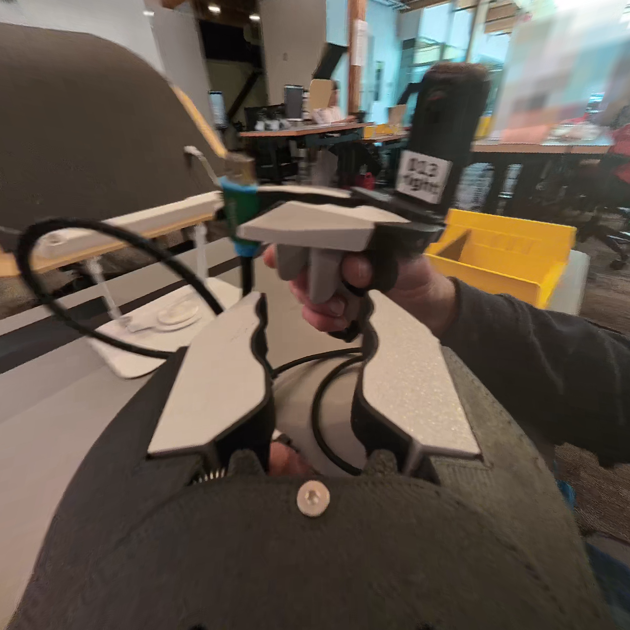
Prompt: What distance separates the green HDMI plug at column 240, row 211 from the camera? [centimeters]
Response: The green HDMI plug at column 240, row 211 sits about 11.2 centimeters away.

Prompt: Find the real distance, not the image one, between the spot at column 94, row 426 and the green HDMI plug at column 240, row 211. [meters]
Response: Somewhere around 0.322 meters.

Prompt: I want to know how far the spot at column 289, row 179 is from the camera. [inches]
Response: The spot at column 289, row 179 sits about 164.1 inches away.

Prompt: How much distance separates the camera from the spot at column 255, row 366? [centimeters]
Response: It's about 8.3 centimeters away.

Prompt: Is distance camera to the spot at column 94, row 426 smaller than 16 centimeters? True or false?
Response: false

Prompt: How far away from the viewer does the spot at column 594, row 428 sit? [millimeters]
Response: The depth is 225 millimeters.

